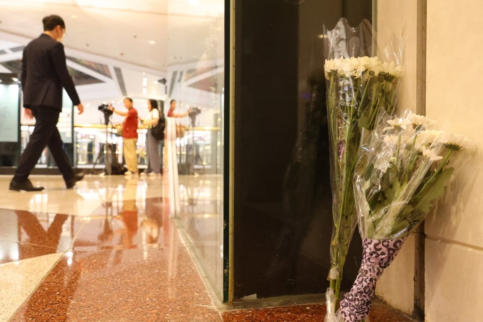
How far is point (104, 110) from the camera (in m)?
8.180
